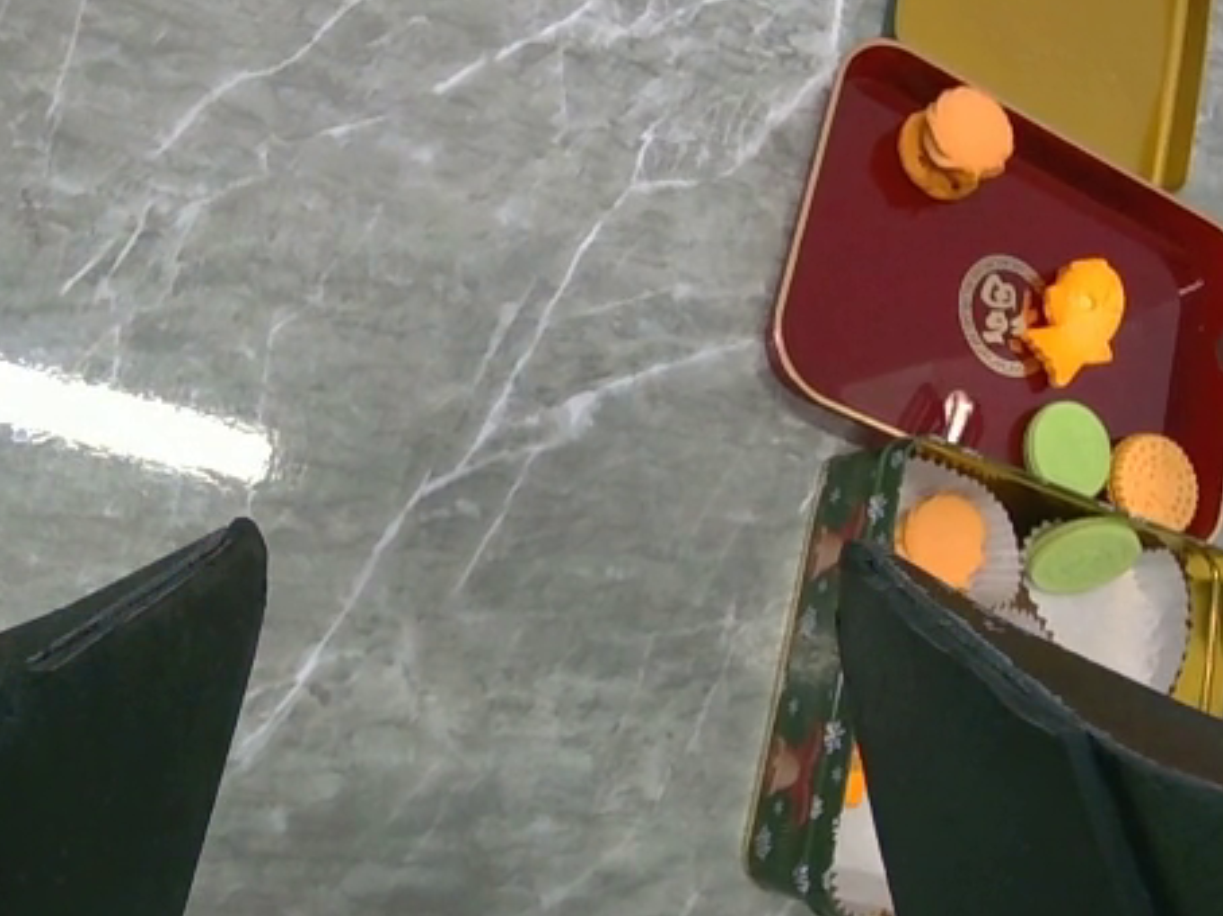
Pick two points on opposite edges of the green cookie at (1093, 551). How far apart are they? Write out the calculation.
Real span ~ 4.5 cm
Opposite edges: (1028, 573), (1137, 537)
Apparent span = sqrt((1137 - 1028)**2 + (573 - 537)**2) = 115 px
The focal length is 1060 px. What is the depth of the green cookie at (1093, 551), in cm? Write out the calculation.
Depth = focal length * real span / apparent span = 1060 * 4.5 / 115 = 41.5 cm
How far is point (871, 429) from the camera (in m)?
0.419
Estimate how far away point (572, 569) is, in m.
0.382
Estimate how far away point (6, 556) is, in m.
0.320
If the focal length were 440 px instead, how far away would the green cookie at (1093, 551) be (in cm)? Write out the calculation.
Depth = focal length * real span / apparent span = 440 * 4.5 / 115 = 17.2 cm
